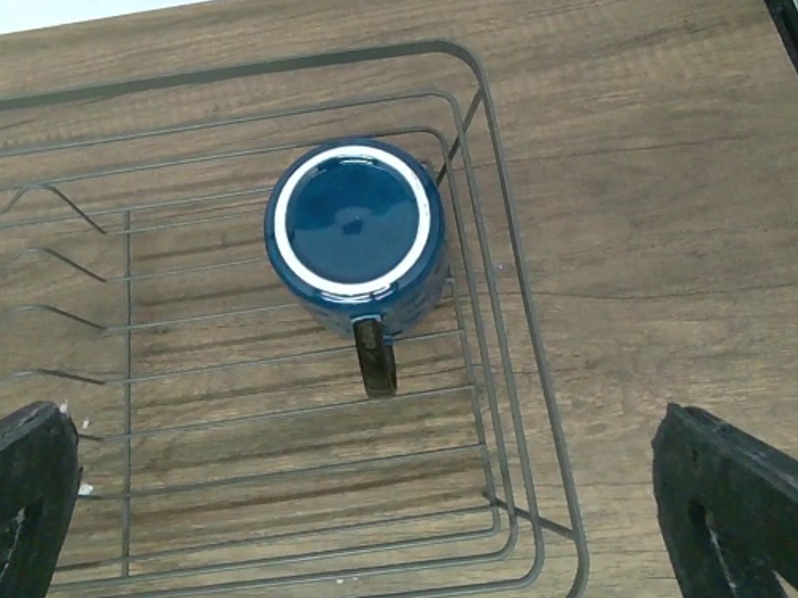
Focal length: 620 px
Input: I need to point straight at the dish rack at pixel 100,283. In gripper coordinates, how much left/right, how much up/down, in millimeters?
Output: left: 166 millimeters, down: 131 millimeters
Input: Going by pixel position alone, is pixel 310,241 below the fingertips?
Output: no
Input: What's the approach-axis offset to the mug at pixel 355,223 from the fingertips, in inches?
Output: 7.0 inches
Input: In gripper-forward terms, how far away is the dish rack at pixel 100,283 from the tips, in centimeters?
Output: 26.3 centimeters
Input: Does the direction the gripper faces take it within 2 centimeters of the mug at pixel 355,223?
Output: no
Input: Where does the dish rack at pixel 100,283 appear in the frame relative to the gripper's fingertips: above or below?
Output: above
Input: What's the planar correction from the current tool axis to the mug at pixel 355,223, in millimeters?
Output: left: 4 millimeters, down: 48 millimeters
